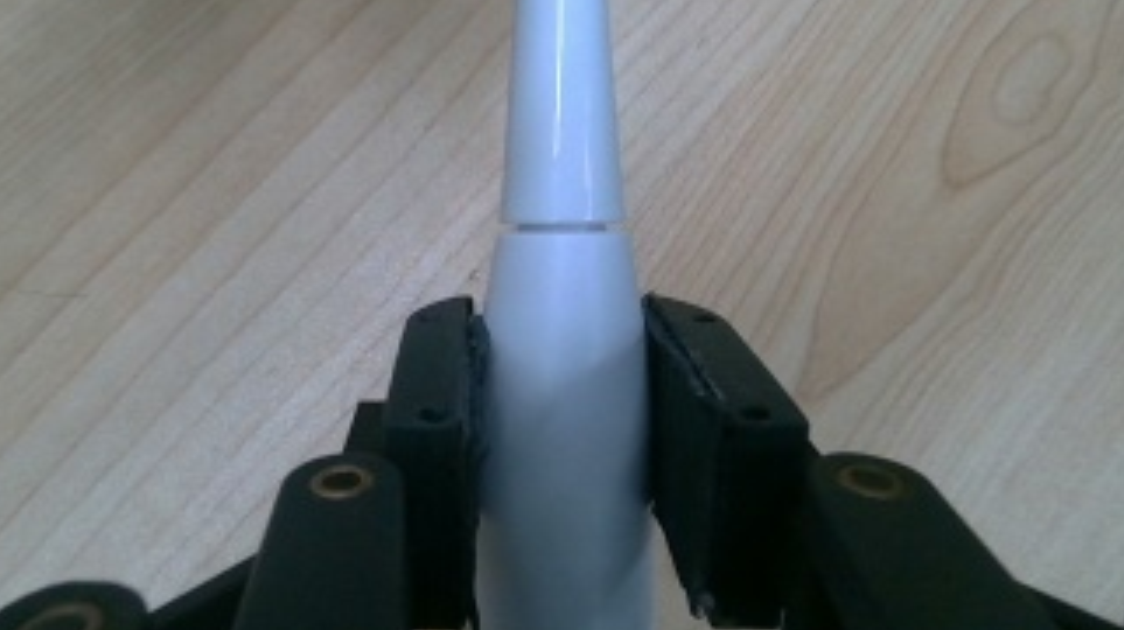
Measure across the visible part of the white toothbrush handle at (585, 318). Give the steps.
Actual span ~ 1.9 cm
Edge pixels: (488, 318), (639, 318)
Span in pixels = 639 - 488 = 151 px
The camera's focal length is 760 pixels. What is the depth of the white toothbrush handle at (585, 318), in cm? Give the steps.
Distance = focal length * actual span / span in pixels = 760 * 1.9 / 151 = 9.6 cm
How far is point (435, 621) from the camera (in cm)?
7.9
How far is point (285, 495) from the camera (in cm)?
6.9
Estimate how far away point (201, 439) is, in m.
0.143
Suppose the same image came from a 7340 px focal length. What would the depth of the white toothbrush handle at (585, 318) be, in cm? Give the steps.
Distance = focal length * actual span / span in pixels = 7340 * 1.9 / 151 = 92.4 cm
